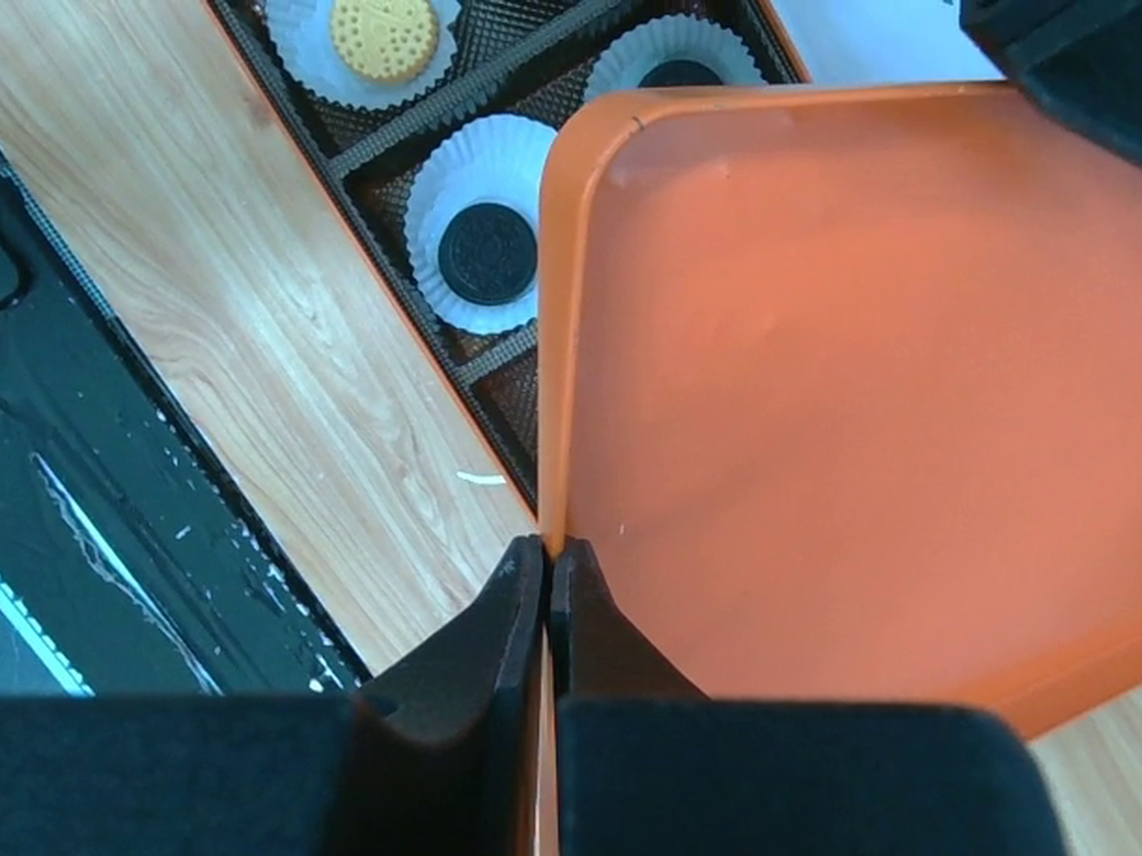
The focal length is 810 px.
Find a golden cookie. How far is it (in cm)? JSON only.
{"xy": [389, 41], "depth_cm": 36.0}
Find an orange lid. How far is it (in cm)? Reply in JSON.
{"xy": [965, 414], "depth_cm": 19.3}
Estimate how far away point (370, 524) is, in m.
0.409
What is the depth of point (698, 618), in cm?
18.5
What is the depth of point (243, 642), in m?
0.415
